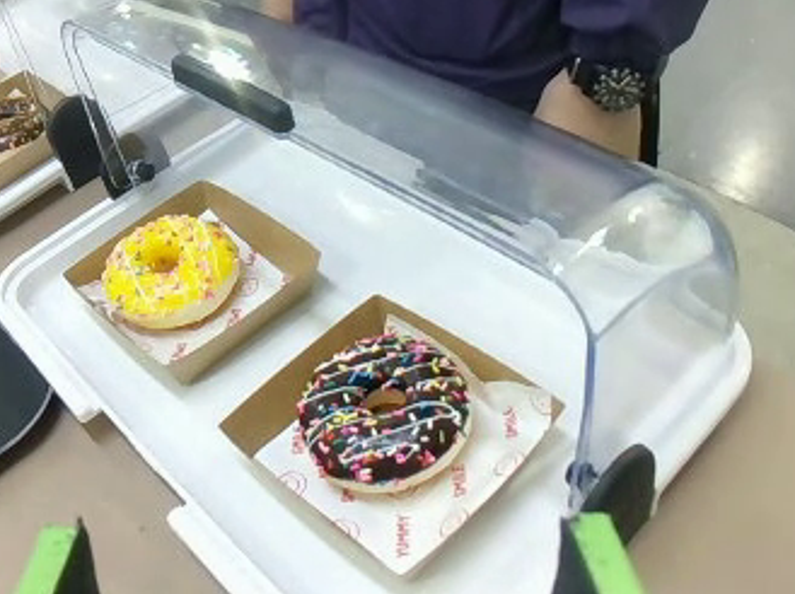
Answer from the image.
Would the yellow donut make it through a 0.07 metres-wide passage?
Nope.

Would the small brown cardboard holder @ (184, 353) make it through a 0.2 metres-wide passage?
Yep.

